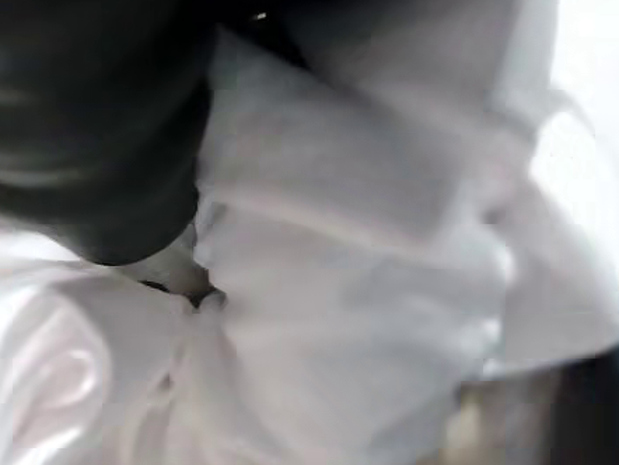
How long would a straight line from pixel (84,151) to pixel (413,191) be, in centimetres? Straight line: 5.5 centimetres.
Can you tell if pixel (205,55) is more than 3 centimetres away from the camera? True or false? True
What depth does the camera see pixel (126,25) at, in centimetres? It's about 5.8 centimetres away.
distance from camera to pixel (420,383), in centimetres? Estimated at 8.9 centimetres.
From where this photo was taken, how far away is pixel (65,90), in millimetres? Maybe 59 millimetres.
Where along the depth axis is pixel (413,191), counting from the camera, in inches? It's roughly 3.2 inches from the lens.
